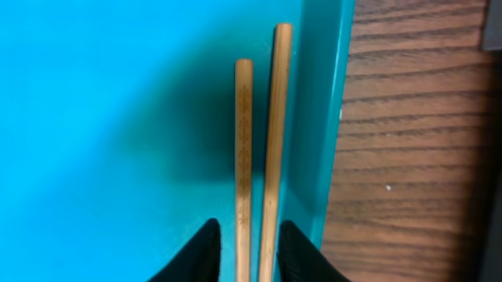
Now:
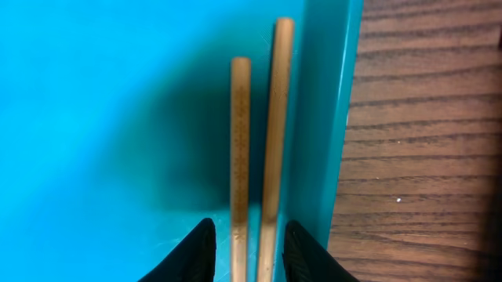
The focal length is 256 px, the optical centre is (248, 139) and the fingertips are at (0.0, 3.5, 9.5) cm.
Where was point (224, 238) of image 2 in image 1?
[229, 222]
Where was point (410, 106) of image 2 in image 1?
[398, 102]
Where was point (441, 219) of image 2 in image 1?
[426, 205]
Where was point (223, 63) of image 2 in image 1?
[225, 62]
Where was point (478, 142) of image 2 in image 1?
[460, 134]
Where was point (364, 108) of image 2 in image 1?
[356, 104]
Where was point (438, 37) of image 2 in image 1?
[424, 39]
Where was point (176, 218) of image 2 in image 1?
[185, 204]
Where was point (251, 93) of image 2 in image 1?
[253, 91]
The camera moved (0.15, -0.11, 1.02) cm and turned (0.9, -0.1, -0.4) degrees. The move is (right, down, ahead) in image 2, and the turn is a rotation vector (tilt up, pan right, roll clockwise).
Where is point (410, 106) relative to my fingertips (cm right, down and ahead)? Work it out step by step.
Same point in image 1: (398, 102)
Lens distortion: small
With the camera's turn undone = (398, 102) rotated by (-0.9, 0.1, 0.4) degrees = (399, 107)
Shift in x = 399 - 410 = -11 px
Pixels from centre = 399 - 248 = 151 px
Depth = (focal length * move right - pixels from centre * move ahead) / shift = (256 * 0.15 - 151 * 1.02) / (-11) = (38.4 - 154.02) / (-11) = -115.62 / (-11) = 10.5 cm
Right of the camera = (x - centre x) * depth / focal length = (410 - 248) * 10.5 / 256 = 6.6 cm
Down from the camera = (y - centre y) * depth / focal length = (106 - 139) * 10.5 / 256 = -1.4 cm
From the fingertips = (right, down, depth) - fingertips = (6.6, -1.4, 10.5) - (0.0, 3.5, 9.5) = (6.6, -4.9, 1.0) cm
Between the fingers? no
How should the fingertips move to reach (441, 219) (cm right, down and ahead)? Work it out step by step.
Same point in image 1: (426, 205)
Lens distortion: small
With the camera's turn undone = (426, 205) rotated by (-0.9, 0.1, 0.4) degrees = (427, 211)
Shift in x = 427 - 441 = -14 px
Pixels from centre = 427 - 248 = 179 px
Depth = (focal length * move right - pixels from centre * move ahead) / shift = (256 * 0.15 - 179 * 1.02) / (-14) = (38.4 - 182.58) / (-14) = -144.18 / (-14) = 10.3 cm
Right of the camera ≈ 7.9 cm
Down from the camera ≈ 3.3 cm
From the fingertips = (right, down, depth) - fingertips = (7.9, 3.3, 10.3) - (0.0, 3.5, 9.5) = (7.9, -0.2, 0.8) cm
Between the fingers? no
